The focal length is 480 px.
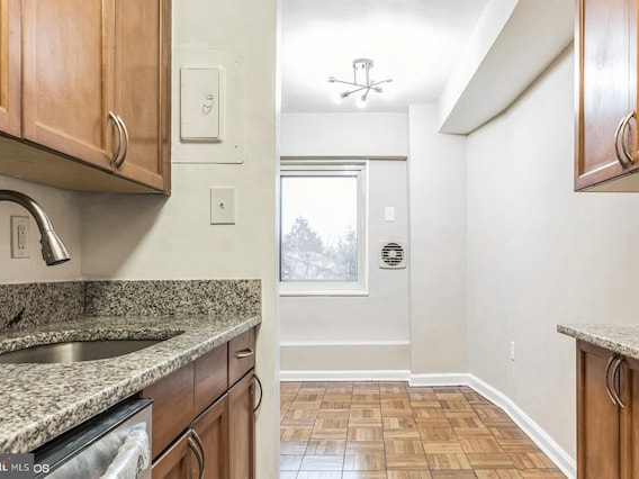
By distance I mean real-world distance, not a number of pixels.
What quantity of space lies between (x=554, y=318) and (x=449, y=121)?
169 cm

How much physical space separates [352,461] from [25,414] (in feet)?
7.06

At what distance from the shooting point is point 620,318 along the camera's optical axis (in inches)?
77.1

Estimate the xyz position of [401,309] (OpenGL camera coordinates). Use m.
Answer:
(0.71, -0.61, -4.21)

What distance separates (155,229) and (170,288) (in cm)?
22

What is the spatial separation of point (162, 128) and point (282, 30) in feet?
4.44

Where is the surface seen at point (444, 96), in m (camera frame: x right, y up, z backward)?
(0.92, 1.05, -3.55)

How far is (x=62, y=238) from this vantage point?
5.34 ft

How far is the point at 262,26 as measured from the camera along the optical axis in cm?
172

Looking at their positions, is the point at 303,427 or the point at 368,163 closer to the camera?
the point at 303,427

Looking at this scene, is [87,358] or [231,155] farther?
[231,155]

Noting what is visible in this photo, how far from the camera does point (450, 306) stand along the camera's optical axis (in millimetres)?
3916

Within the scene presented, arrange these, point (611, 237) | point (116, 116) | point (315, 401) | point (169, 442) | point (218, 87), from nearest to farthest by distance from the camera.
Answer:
point (169, 442)
point (116, 116)
point (218, 87)
point (611, 237)
point (315, 401)

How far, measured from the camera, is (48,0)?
1.03 m

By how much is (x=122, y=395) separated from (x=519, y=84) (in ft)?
9.25

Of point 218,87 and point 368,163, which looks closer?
point 218,87

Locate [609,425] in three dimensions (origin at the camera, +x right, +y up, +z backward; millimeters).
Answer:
(789, -507, -1318)

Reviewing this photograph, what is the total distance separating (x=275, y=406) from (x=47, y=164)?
106 cm

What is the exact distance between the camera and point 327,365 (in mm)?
4157

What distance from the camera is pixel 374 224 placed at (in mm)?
4254

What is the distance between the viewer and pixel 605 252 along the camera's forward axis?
2073 mm

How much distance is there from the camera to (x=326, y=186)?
438 cm

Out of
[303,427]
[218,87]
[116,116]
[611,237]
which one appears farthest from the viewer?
[303,427]
